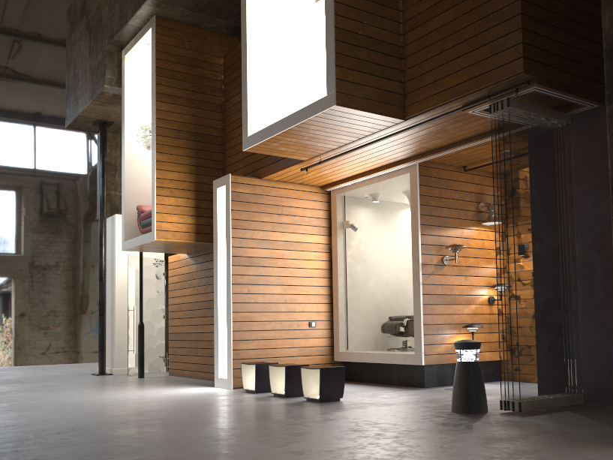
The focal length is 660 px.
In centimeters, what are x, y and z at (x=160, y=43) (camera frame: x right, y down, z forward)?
(-227, -289, 1072)

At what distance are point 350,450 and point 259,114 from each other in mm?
5094

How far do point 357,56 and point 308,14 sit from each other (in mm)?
2377

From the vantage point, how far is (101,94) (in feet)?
40.3

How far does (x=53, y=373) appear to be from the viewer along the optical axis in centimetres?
1410

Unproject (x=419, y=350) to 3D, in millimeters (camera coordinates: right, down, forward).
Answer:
(1487, 1584, 8637)

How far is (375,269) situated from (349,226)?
0.90m

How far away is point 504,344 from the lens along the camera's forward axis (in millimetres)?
6180

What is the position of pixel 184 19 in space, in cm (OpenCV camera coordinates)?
(-193, -331, 1092)

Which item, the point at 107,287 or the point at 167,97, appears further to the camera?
the point at 107,287

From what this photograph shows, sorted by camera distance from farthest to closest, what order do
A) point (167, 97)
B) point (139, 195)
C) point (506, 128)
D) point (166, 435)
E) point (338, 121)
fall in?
point (139, 195), point (167, 97), point (338, 121), point (506, 128), point (166, 435)

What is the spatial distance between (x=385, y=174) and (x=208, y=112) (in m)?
3.29

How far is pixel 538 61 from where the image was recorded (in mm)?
6114

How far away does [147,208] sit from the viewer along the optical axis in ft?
37.1

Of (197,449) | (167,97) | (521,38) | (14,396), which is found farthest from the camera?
(167,97)

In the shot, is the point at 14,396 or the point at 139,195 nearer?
the point at 14,396

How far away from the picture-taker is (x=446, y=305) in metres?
8.93

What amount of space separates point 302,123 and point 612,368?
13.5 feet

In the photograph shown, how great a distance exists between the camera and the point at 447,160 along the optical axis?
9.03 metres

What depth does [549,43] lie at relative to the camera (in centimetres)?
623

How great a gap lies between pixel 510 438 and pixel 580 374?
7.17 feet

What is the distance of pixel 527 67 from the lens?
600 cm

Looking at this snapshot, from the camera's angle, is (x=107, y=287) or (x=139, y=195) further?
(x=107, y=287)
